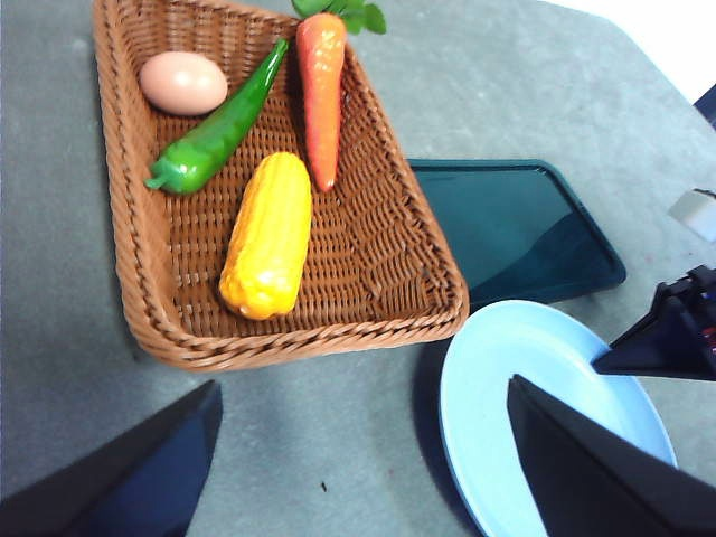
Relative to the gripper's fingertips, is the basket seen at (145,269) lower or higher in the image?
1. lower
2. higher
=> 2
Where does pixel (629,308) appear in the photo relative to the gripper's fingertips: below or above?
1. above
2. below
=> 1
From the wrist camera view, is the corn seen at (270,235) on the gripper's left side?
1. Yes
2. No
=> 1
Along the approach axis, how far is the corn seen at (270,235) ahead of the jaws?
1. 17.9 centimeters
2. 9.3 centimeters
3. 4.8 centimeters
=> 1
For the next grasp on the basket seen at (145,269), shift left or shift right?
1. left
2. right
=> 1
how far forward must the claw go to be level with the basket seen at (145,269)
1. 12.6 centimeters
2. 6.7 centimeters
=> 1
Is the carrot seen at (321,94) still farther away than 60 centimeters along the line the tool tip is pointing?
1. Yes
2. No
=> 2
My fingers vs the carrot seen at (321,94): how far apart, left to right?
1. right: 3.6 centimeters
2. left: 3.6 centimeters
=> 2
